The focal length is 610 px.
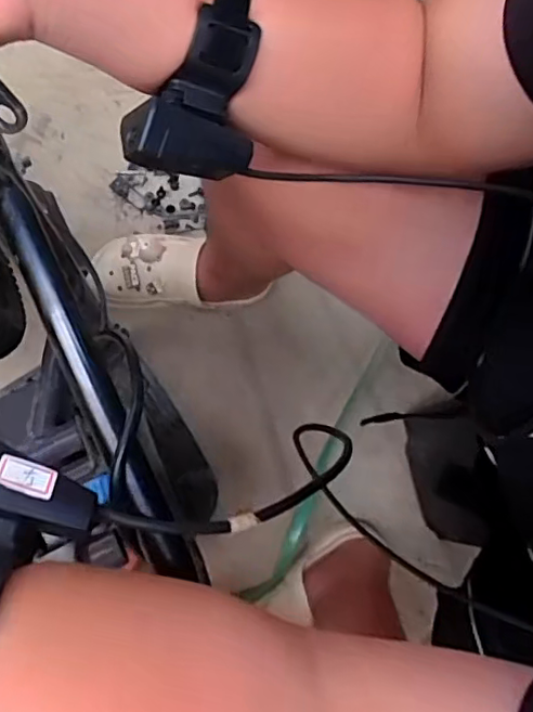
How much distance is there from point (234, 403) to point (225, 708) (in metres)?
0.70

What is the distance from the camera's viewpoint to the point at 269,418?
3.023 ft

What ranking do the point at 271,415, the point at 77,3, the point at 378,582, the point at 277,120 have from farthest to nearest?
the point at 271,415
the point at 378,582
the point at 277,120
the point at 77,3

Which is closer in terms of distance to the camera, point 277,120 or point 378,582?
point 277,120

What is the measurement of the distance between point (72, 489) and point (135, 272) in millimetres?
615

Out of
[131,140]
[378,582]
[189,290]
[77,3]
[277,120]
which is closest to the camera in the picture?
[77,3]

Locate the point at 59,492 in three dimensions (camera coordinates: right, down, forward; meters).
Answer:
(-0.085, 0.053, 0.252)

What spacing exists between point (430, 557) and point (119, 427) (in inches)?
29.20

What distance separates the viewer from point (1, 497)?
240 millimetres

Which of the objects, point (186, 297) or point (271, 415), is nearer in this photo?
point (186, 297)

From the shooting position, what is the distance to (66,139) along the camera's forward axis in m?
0.89

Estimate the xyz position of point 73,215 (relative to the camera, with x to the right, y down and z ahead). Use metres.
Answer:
(-0.304, -0.221, 0.898)

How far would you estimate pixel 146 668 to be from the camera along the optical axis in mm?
210

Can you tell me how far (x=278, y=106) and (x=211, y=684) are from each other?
26.2 cm

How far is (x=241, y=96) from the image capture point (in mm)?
310

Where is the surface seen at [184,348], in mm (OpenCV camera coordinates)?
(-123, -17, 900)

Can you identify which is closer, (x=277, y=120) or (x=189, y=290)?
(x=277, y=120)

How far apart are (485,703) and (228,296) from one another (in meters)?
0.66

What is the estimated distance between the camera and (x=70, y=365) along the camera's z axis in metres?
0.28

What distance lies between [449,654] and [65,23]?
304 mm

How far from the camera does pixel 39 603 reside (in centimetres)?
21.5

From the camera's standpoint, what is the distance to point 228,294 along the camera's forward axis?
84.3 centimetres

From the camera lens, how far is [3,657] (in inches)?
7.83
